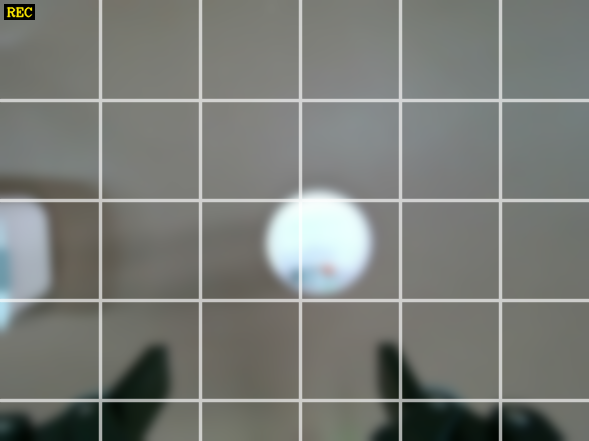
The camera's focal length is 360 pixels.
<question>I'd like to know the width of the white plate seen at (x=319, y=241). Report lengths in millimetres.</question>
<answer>186mm</answer>
